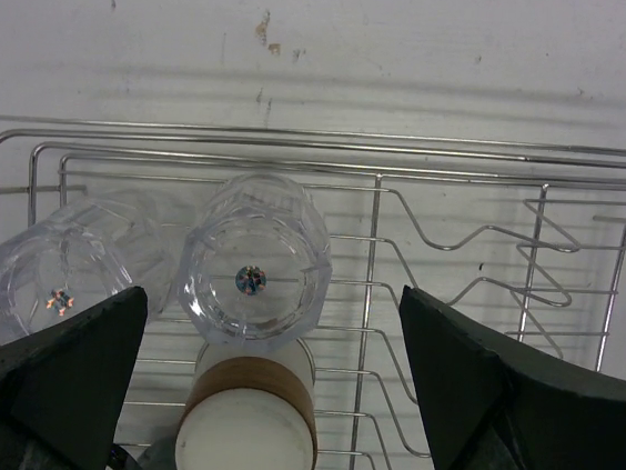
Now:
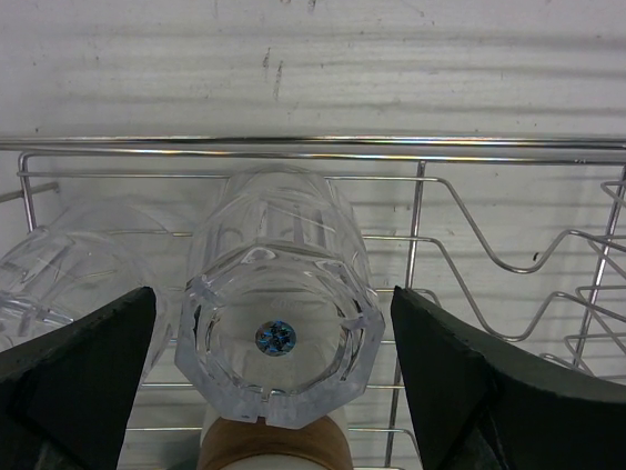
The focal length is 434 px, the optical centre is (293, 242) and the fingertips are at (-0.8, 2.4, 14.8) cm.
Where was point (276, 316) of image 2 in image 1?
[252, 263]
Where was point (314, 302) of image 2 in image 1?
[282, 253]
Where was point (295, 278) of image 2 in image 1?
[269, 234]
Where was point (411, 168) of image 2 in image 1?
[370, 182]
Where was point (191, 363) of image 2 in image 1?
[187, 296]
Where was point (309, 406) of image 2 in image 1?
[276, 337]
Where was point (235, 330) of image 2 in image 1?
[221, 272]
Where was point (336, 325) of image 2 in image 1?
[297, 271]
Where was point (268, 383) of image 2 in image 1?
[244, 318]
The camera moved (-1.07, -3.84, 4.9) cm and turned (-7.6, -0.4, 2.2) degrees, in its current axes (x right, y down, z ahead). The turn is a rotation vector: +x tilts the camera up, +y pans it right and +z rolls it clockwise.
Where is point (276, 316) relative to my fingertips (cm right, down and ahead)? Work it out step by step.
Match in image 1: (252, 263)
Lens distortion: small
Corrected for the turn = (252, 263) rotated by (7.6, 0.4, -2.2) degrees = (255, 207)
Disparity in y = 207 - 316 = -109 px
Pixels from centre = 207 - 242 = -35 px
Depth = (focal length × move down - pixels from centre × move ahead) / disparity = (434 × (-3.84) - (-35) × 4.9) / (-109) = (-1666.56 - (-171.5)) / (-109) = -1495.06 / (-109) = 13.7 cm
Right of the camera = (x - centre x) × depth / focal length = (276 - 293) × 13.7 / 434 = -0.5 cm
Down from the camera = (y - centre y) × depth / focal length = (316 - 242) × 13.7 / 434 = 2.3 cm
Offset = (right, down, depth) - fingertips = (-0.5, 2.3, 13.7) - (-0.8, 2.4, 14.8) = (0.3, -0.1, -1.1) cm
Between the fingers? yes
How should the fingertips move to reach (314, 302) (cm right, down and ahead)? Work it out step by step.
Match in image 1: (282, 253)
Lens distortion: small
Corrected for the turn = (282, 253) rotated by (7.6, 0.4, -2.2) degrees = (284, 196)
Disparity in y = 196 - 302 = -106 px
Pixels from centre = 196 - 242 = -46 px
Depth = (focal length × move down - pixels from centre × move ahead) / disparity = (434 × (-3.84) - (-46) × 4.9) / (-106) = (-1666.56 - (-225.4)) / (-106) = -1441.16 / (-106) = 13.6 cm
Right of the camera = (x - centre x) × depth / focal length = (314 - 293) × 13.6 / 434 = 0.7 cm
Down from the camera = (y - centre y) × depth / focal length = (302 - 242) × 13.6 / 434 = 1.9 cm
Offset = (right, down, depth) - fingertips = (0.7, 1.9, 13.6) - (-0.8, 2.4, 14.8) = (1.5, -0.5, -1.2) cm
Between the fingers? maybe
